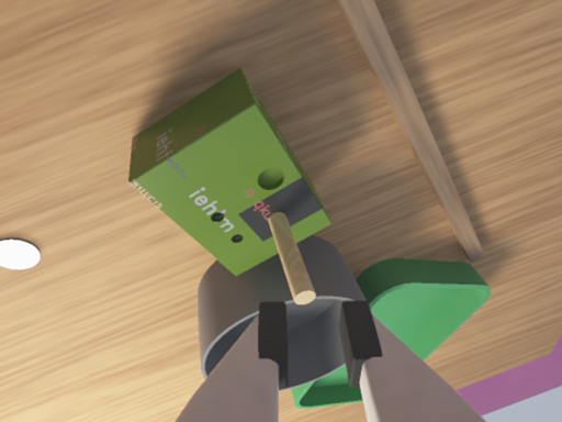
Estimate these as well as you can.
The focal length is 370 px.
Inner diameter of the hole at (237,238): 0.006 m
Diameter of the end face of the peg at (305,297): 0.009 m
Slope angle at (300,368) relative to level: 89°
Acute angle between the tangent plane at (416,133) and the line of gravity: 90°
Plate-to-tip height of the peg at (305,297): 0.047 m
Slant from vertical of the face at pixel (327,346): 2°
